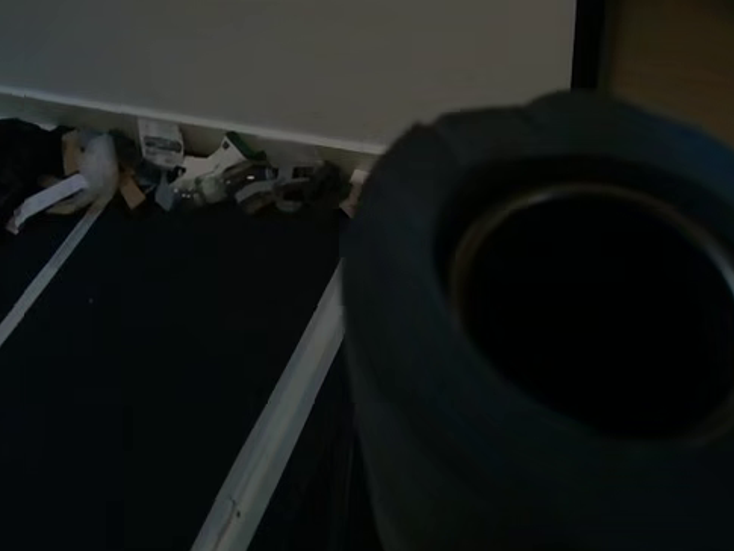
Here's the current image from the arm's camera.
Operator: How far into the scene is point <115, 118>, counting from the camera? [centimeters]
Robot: 87.2 cm
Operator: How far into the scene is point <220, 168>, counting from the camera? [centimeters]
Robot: 79.7 cm
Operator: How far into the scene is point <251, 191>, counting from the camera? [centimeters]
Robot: 77.7 cm
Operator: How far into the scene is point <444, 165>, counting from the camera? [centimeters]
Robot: 8.5 cm
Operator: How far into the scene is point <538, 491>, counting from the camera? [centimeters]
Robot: 6.2 cm
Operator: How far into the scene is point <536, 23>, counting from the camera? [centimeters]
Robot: 49.1 cm
